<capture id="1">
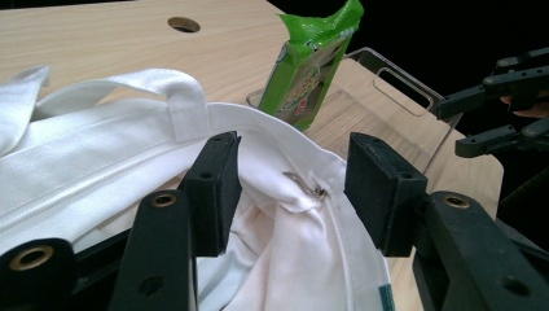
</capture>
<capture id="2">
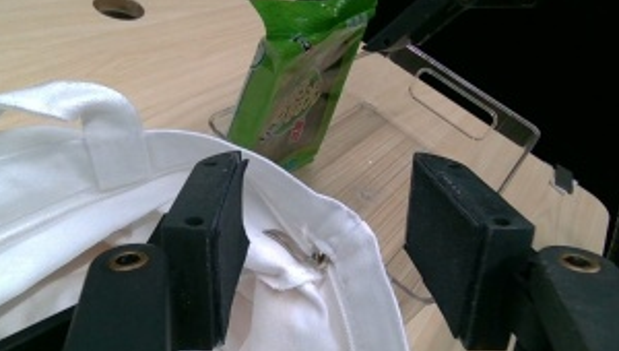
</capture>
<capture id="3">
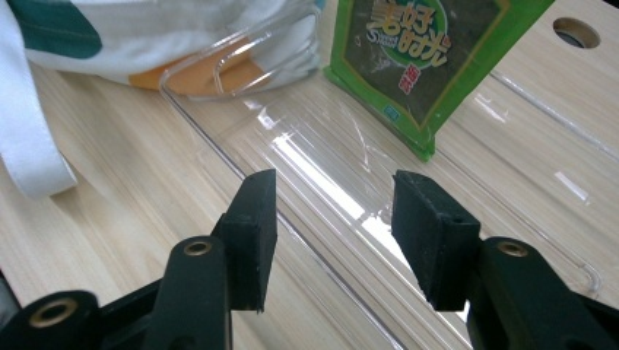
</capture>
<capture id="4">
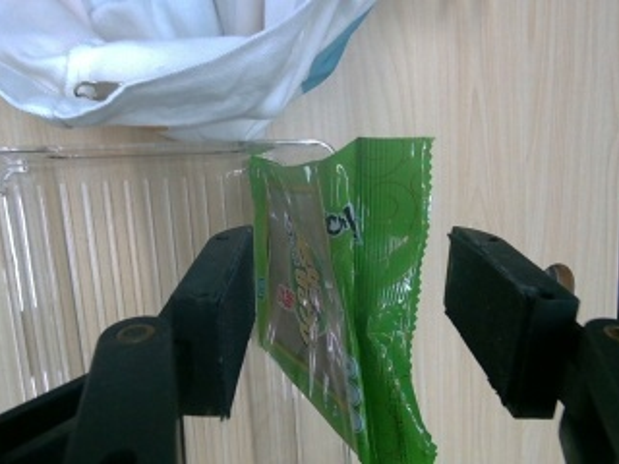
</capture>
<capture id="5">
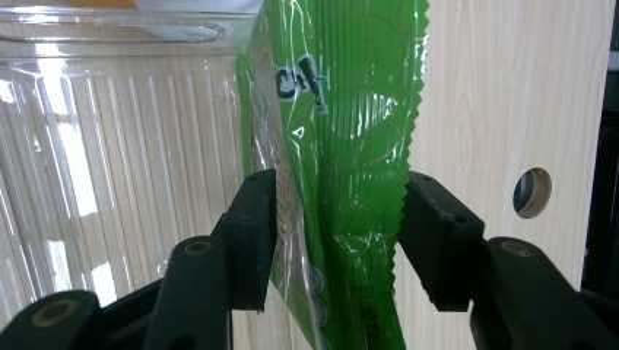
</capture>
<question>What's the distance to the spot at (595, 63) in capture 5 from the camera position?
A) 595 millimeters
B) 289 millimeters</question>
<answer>B) 289 millimeters</answer>
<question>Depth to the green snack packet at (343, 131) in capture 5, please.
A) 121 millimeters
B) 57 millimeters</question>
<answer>B) 57 millimeters</answer>
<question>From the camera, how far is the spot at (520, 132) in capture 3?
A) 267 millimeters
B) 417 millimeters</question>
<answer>A) 267 millimeters</answer>
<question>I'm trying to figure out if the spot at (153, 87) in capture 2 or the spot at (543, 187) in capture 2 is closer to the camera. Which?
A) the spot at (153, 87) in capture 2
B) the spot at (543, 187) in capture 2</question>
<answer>A) the spot at (153, 87) in capture 2</answer>
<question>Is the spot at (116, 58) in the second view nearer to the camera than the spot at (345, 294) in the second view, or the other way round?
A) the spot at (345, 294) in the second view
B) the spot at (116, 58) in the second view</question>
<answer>A) the spot at (345, 294) in the second view</answer>
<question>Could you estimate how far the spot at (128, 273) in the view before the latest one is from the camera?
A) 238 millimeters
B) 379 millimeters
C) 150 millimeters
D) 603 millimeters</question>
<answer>A) 238 millimeters</answer>
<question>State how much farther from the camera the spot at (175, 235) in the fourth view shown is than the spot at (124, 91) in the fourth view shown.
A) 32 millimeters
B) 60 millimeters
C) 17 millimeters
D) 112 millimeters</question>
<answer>D) 112 millimeters</answer>
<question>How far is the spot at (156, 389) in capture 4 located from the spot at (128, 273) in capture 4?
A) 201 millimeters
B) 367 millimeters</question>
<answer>A) 201 millimeters</answer>
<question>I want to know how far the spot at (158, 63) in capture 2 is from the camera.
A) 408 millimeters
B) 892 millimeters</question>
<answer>A) 408 millimeters</answer>
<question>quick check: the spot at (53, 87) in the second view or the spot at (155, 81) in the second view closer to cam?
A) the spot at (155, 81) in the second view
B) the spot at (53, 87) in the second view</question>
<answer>B) the spot at (53, 87) in the second view</answer>
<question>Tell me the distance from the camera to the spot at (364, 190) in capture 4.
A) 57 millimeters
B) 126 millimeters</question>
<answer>B) 126 millimeters</answer>
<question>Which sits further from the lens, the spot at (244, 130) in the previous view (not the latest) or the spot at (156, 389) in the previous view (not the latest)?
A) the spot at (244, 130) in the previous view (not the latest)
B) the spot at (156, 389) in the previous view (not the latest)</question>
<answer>A) the spot at (244, 130) in the previous view (not the latest)</answer>
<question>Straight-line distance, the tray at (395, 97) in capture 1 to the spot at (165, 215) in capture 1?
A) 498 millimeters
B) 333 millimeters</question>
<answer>A) 498 millimeters</answer>
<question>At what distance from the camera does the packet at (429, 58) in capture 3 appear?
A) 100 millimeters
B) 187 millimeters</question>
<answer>B) 187 millimeters</answer>
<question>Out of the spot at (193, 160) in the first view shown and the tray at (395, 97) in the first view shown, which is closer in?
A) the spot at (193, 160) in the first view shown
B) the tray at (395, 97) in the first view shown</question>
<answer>A) the spot at (193, 160) in the first view shown</answer>
